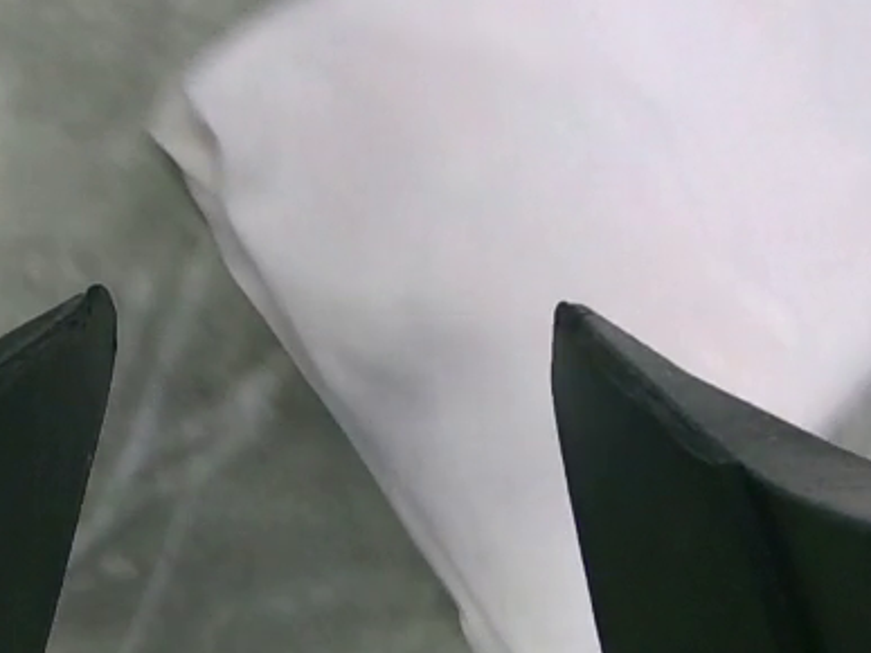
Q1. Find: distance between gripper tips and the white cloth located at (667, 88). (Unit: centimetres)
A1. around 18.3 cm

